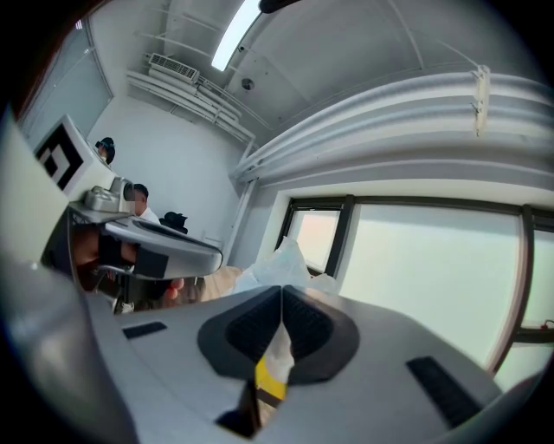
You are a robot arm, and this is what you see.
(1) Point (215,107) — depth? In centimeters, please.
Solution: 163.3 cm
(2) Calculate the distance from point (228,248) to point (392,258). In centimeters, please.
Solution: 221.7 cm
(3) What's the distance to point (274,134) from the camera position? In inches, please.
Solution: 92.0 in
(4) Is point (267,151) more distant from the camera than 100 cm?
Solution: Yes
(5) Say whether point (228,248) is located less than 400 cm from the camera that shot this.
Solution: Yes
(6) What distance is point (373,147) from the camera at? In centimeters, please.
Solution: 81.6 cm
